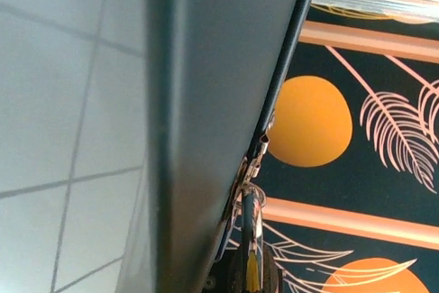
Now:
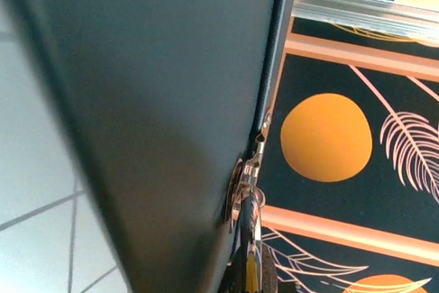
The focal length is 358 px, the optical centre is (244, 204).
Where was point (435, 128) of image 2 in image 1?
[415, 107]
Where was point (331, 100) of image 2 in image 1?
[309, 82]
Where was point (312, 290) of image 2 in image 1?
[298, 278]
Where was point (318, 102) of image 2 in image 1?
[296, 85]
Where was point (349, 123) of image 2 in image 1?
[328, 105]
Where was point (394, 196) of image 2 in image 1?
[376, 178]
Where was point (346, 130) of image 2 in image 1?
[325, 113]
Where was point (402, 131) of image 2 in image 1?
[382, 111]
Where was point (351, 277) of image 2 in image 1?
[336, 262]
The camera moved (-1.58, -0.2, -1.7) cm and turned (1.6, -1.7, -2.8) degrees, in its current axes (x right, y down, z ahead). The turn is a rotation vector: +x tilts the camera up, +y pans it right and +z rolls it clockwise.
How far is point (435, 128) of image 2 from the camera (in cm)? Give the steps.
Match in image 1: (415, 107)
Lens distortion: small
With the camera's turn undone = (415, 107) rotated by (-1.6, 1.7, 2.8) degrees = (431, 125)
Shift in x = 431 - 435 = -4 px, too small to triangulate
Depth by eye: about 68.1 cm
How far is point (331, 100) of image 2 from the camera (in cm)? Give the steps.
Match in image 1: (309, 82)
Lens distortion: small
With the camera's turn undone = (309, 82) rotated by (-1.6, 1.7, 2.8) degrees = (325, 96)
Shift in x = 325 - 331 = -6 px, too small to triangulate
Depth by eye: about 70.1 cm
